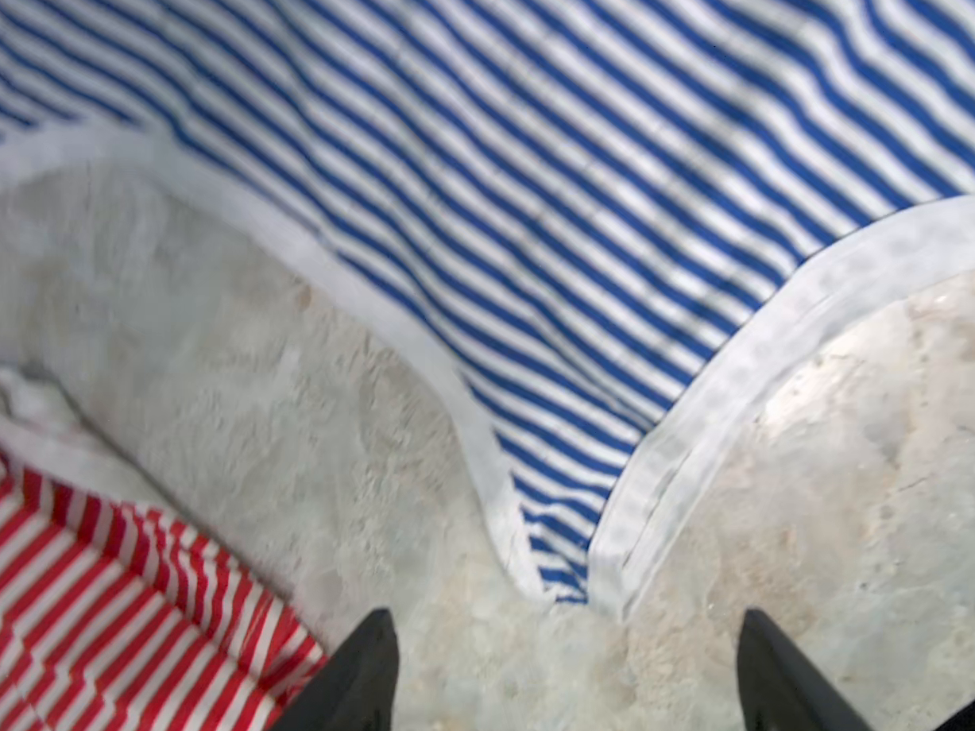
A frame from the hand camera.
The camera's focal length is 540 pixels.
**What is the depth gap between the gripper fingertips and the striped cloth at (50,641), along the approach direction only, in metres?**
0.055 metres

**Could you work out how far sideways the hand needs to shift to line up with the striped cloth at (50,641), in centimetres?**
17.0 centimetres left

